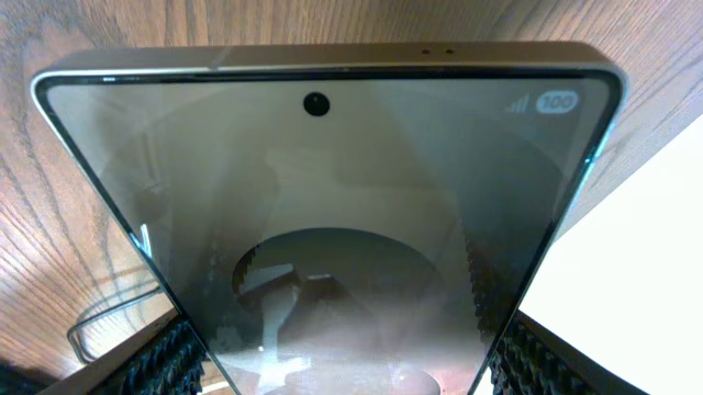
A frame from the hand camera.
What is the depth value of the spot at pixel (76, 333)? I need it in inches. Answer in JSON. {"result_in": 13.4}
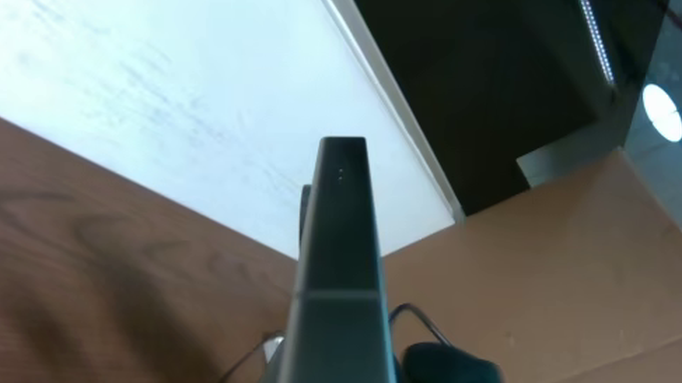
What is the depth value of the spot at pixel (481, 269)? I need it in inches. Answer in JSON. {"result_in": 41.9}
